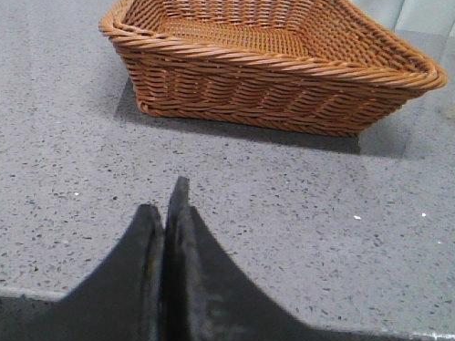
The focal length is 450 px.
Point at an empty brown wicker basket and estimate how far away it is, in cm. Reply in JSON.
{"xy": [262, 56], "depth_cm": 28.3}
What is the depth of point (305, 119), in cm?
32.8
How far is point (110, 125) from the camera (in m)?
0.318
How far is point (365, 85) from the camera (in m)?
0.290
